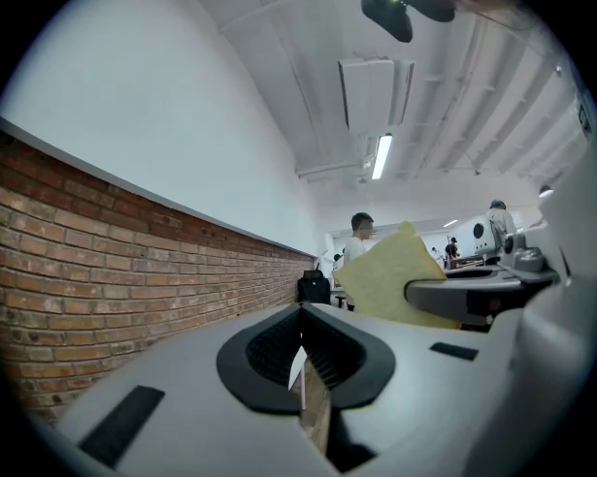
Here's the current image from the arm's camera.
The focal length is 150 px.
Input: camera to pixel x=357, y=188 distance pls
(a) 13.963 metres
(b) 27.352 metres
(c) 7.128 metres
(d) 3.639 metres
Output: d
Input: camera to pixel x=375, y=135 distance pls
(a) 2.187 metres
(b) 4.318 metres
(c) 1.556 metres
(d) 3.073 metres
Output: c
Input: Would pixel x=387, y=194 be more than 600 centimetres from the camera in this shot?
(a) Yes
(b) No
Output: b
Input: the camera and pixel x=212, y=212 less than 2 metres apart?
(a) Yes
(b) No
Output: a
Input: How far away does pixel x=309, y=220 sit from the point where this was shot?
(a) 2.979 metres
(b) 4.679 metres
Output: a
